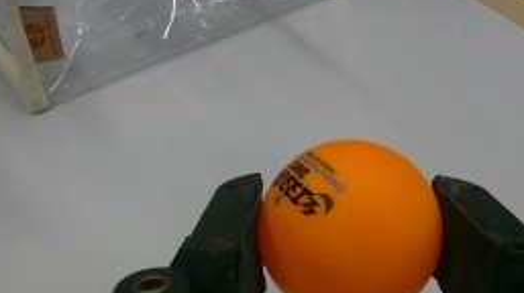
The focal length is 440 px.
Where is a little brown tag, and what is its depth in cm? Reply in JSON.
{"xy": [37, 17], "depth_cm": 24.6}
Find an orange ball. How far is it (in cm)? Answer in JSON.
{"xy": [349, 218], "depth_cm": 7.5}
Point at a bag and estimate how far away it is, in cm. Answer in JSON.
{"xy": [72, 11], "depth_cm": 32.6}
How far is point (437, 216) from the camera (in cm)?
8.5
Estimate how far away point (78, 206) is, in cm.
23.1
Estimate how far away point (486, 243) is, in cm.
7.2
